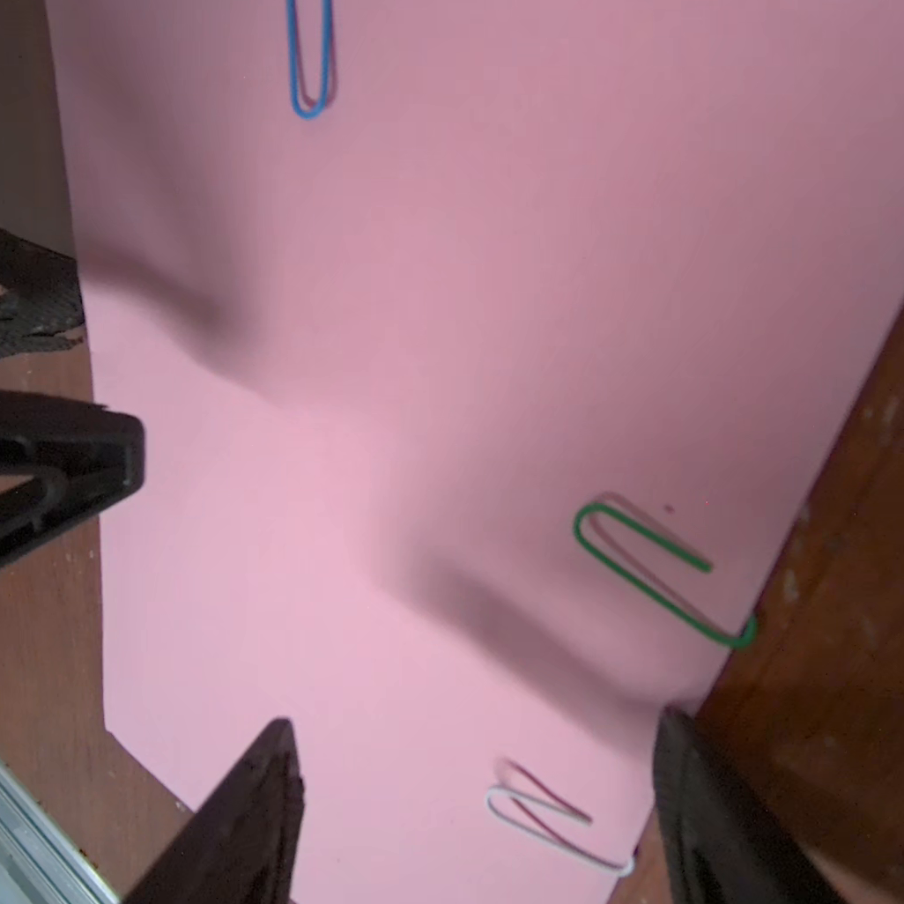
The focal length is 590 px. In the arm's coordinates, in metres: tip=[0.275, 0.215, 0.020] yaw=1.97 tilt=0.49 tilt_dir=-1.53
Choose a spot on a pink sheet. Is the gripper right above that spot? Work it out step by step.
Pink sheet: at (491, 309)
Going straight down, the gripper lands at: (522, 692)
Error right in the picture ~ -0.006 m
Error up in the picture ~ 0.065 m
Picture right, in the arm's axes = (cos(yaw), sin(yaw)) = (cos(1.97), sin(1.97)) = (-0.389, 0.921)
Picture up, in the arm's axes = (-sin(yaw), cos(yaw)) = (-0.921, -0.389)
Move = error right * picture right + error up * picture up = -0.006 * (-0.389, 0.921) + 0.065 * (-0.921, -0.389) = (-0.058, -0.031) m
Goal = tip + move = (0.275, 0.215) + (-0.058, -0.031) = (0.217, 0.184) m
Length of the move = sqrt((-0.058)**2 + (-0.031)**2) = 0.066 m
Lined up (within 0.02 m)? 0.066 >= 0.02, so no
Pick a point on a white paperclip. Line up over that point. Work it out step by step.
White paperclip: at (559, 823)
Going straight down, the gripper lands at: (522, 692)
Error right in the picture ~ 0.009 m
Error up in the picture ~ -0.025 m
Picture right, in the arm's axes = (cos(yaw), sin(yaw)) = (cos(1.97), sin(1.97)) = (-0.389, 0.921)
Picture up, in the arm's axes = (-sin(yaw), cos(yaw)) = (-0.921, -0.389)
Move = error right * picture right + error up * picture up = 0.009 * (-0.389, 0.921) + (-0.025) * (-0.921, -0.389) = (0.020, 0.018) m
Goal = tip + move = (0.275, 0.215) + (0.020, 0.018) = (0.295, 0.233) m
Length of the move = sqrt(0.020**2 + 0.018**2) = 0.027 m
Lined up already (within 0.02 m)? 0.027 >= 0.02, so no
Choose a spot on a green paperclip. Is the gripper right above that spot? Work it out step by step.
Green paperclip: at (665, 575)
Going straight down, the gripper lands at: (522, 692)
Error right in the picture ~ 0.023 m
Error up in the picture ~ 0.029 m
Picture right, in the arm's axes = (cos(yaw), sin(yaw)) = (cos(1.97), sin(1.97)) = (-0.389, 0.921)
Picture up, in the arm's axes = (-sin(yaw), cos(yaw)) = (-0.921, -0.389)
Move = error right * picture right + error up * picture up = 0.023 * (-0.389, 0.921) + 0.029 * (-0.921, -0.389) = (-0.036, 0.010) m
Goal = tip + move = (0.275, 0.215) + (-0.036, 0.010) = (0.239, 0.225) m
Length of the move = sqrt((-0.036)**2 + 0.010**2) = 0.037 m
Lined up (within 0.02 m)? 0.037 >= 0.02, so no
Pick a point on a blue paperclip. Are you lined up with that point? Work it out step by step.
Blue paperclip: at (313, 17)
Going straight down, the gripper lands at: (522, 692)
Error right in the picture ~ -0.036 m
Error up in the picture ~ 0.104 m
Picture right, in the arm's axes = (cos(yaw), sin(yaw)) = (cos(1.97), sin(1.97)) = (-0.389, 0.921)
Picture up, in the arm's axes = (-sin(yaw), cos(yaw)) = (-0.921, -0.389)
Move = error right * picture right + error up * picture up = -0.036 * (-0.389, 0.921) + 0.104 * (-0.921, -0.389) = (-0.082, -0.074) m
Goal = tip + move = (0.275, 0.215) + (-0.082, -0.074) = (0.193, 0.141) m
Length of the move = sqrt((-0.082)**2 + (-0.074)**2) = 0.110 m
Lined up (within 0.02 m)? 0.110 >= 0.02, so no
